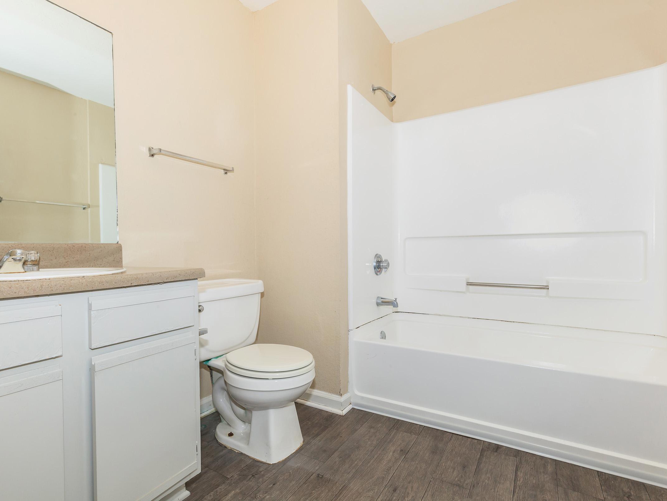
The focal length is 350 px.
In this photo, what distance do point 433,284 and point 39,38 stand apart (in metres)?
2.43

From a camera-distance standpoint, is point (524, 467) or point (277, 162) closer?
point (524, 467)

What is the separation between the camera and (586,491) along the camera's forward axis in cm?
138

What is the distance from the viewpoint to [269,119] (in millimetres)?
2280

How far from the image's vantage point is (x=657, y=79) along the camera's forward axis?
6.41ft

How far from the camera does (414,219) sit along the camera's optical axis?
2.60 m

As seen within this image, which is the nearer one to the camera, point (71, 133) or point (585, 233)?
point (71, 133)

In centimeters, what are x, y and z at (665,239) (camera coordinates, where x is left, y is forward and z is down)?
(-177, 194, -6)

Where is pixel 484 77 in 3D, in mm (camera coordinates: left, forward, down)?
(-1018, 2416, -1163)

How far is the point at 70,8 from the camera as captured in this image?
1.41 m

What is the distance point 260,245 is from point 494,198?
5.13 feet

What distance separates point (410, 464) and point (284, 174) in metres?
1.68

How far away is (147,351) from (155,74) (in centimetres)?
134

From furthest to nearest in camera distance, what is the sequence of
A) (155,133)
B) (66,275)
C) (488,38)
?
1. (488,38)
2. (155,133)
3. (66,275)

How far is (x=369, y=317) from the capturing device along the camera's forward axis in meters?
2.29

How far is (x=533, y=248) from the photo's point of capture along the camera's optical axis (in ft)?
7.32

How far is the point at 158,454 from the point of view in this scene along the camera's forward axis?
46.0 inches

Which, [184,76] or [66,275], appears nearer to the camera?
[66,275]

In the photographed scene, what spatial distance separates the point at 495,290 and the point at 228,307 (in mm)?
1692

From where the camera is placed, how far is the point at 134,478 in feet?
3.59

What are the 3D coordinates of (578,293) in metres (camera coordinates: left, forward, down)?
(-1.43, 2.11, 0.25)

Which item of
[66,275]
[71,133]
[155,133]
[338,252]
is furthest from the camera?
[338,252]

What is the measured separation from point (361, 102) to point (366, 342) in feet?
4.82
